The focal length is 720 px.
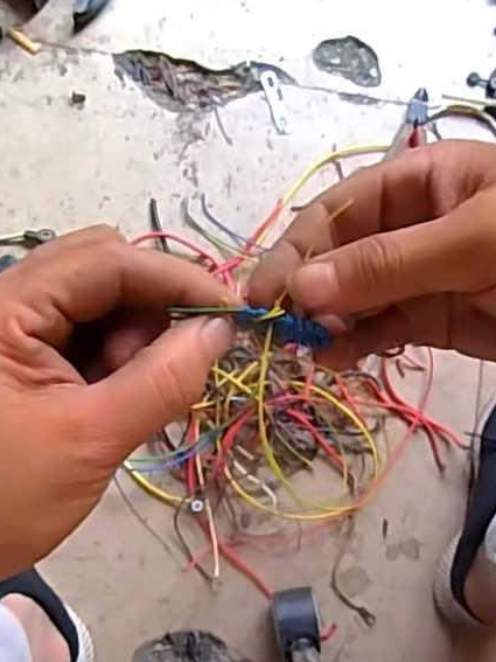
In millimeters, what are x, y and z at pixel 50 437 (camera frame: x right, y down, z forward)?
(-54, 30, 197)

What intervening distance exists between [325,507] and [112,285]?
20.02 inches

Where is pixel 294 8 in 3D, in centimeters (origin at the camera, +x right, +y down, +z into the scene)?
(4.9, -32.7, 75.1)

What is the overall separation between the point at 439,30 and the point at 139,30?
30.8 centimetres

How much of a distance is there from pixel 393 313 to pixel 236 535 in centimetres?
44.7

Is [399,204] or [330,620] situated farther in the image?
[330,620]

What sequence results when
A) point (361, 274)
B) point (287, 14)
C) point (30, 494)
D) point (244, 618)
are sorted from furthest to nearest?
point (287, 14) → point (244, 618) → point (361, 274) → point (30, 494)

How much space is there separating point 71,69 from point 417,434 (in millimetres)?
493

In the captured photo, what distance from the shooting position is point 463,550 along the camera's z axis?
2.062ft

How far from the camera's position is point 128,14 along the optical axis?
737 millimetres

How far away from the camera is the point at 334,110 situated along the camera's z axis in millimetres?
737

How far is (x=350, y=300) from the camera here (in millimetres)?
217

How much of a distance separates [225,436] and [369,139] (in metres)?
0.33

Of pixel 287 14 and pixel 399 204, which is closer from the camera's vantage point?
pixel 399 204

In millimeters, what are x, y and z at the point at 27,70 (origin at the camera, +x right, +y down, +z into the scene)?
(-215, -252, 722)

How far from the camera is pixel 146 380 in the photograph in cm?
20.7

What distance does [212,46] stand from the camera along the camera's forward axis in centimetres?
74.1

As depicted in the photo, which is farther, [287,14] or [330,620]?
[287,14]

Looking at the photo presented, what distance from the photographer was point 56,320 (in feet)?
0.68

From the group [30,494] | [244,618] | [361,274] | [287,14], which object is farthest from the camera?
[287,14]

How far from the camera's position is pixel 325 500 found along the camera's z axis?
2.208ft

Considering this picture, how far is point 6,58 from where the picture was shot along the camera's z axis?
28.45 inches

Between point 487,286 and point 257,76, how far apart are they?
0.58 m
